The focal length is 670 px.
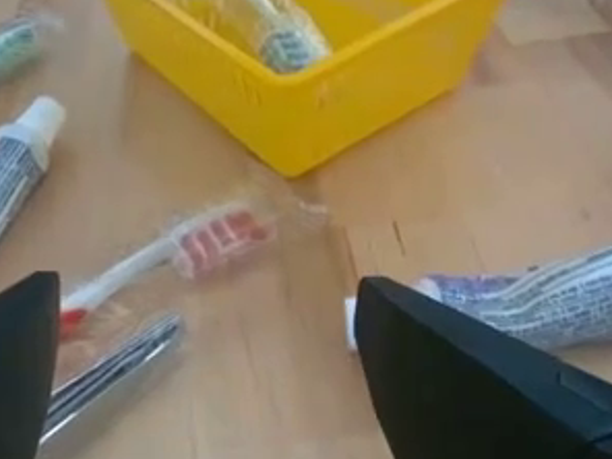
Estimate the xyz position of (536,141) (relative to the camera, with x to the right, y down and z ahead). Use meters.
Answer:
(0.081, -0.032, 0.264)

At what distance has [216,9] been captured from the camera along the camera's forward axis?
0.964ft

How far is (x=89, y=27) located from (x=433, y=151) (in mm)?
185

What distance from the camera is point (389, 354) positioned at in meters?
0.100

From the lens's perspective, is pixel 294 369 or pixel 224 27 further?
pixel 224 27

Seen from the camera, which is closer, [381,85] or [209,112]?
[381,85]

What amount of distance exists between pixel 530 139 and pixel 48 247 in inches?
7.06

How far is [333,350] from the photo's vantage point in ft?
0.676

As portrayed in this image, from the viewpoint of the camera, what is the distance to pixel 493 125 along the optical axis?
0.888 feet

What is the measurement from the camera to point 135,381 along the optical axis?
7.74 inches

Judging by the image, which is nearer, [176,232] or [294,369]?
[294,369]

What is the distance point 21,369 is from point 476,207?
0.617 feet

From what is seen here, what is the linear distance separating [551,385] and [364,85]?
167 millimetres

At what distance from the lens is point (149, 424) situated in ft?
0.619

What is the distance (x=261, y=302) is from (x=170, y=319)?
29 mm

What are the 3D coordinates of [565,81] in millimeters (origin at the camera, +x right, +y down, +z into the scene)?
(99, -59, 288)

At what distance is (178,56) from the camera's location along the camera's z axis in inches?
10.03

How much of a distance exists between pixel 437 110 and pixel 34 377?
219 millimetres

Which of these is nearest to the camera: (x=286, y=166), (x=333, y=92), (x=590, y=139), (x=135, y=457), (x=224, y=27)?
(x=135, y=457)

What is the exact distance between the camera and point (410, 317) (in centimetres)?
9.4

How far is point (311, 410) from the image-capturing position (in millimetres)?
193

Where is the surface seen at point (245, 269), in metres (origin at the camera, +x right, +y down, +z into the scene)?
(-0.021, 0.013, 0.225)

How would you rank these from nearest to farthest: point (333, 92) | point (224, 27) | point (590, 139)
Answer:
point (333, 92) → point (590, 139) → point (224, 27)
